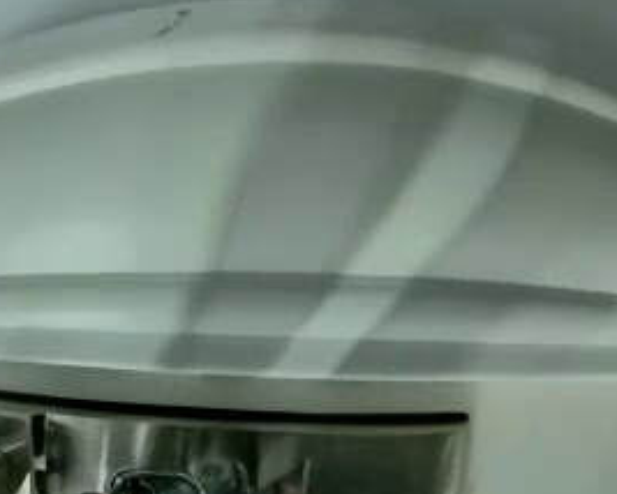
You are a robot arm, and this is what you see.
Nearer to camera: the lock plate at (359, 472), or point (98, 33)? Going with point (98, 33).
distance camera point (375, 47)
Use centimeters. Approximately 10.9 cm.
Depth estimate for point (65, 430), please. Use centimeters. Approximately 9.9 cm.
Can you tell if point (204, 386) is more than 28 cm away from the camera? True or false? False.
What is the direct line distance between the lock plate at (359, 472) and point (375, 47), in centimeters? The distance is about 14.2 cm.
